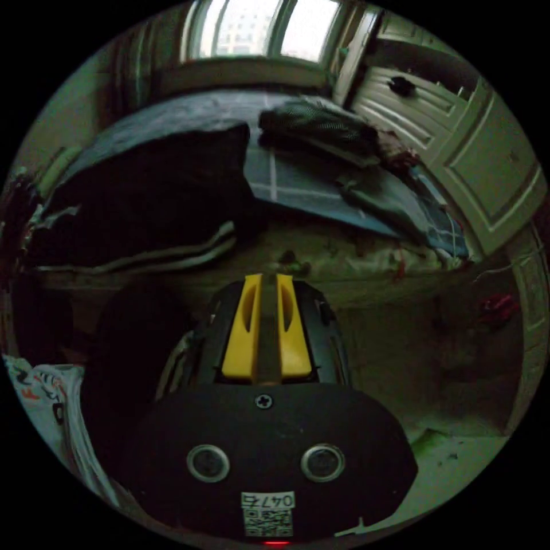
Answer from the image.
Q1. Can you tell if pixel 403,262 is more than 800 millimeters away from the camera?
A1. no

Q2. Can you tell if pixel 342,265 is more than 200 millimeters away from the camera?
A2. yes

Q3. Can you tell if pixel 374,278 is more than 700 millimeters away from the camera?
A3. no

Q4. Can you tell if pixel 388,224 is more than 800 millimeters away from the camera?
A4. no

Q5. Can you tell if pixel 381,245 is more than 830 millimeters away from the camera?
A5. no

Q6. Can you tell if pixel 366,247 is more than 100 millimeters away from the camera?
A6. yes

Q7. Let me know the depth of pixel 385,224.
A7. 355 millimeters

Q8. What's the spatial distance between pixel 403,262 and pixel 342,265?
A8. 206 millimeters

